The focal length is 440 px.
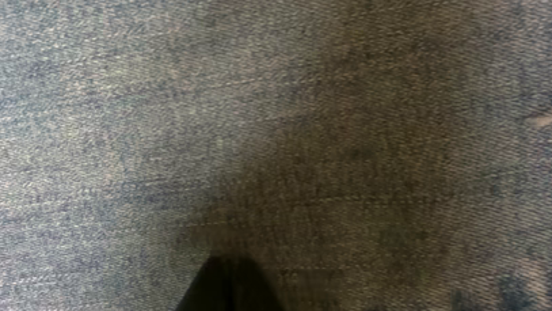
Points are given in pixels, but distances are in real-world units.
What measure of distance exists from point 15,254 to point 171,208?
0.041m

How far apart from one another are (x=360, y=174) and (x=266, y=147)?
0.019 m

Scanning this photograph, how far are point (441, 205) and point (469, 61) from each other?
2.8cm

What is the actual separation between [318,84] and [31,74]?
0.061 m

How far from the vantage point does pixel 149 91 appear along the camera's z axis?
9.0 centimetres

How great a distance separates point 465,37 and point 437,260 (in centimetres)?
4.4

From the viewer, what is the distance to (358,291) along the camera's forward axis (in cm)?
9.7

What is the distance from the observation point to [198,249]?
9.8 cm

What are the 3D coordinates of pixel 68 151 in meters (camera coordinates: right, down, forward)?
(-0.046, -0.001, 0.094)

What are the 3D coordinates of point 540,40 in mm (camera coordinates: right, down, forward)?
(48, -21, 83)

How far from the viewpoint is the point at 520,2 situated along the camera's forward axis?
0.267ft

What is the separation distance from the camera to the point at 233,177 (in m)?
0.093

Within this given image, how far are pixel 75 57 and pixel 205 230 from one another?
1.83 inches

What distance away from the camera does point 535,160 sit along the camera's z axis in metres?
0.089

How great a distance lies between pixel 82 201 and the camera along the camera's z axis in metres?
0.097

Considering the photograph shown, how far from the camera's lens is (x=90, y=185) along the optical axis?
0.096 meters

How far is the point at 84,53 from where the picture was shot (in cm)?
8.8

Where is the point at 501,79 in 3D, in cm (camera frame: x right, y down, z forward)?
(4.1, -1.4, 8.5)
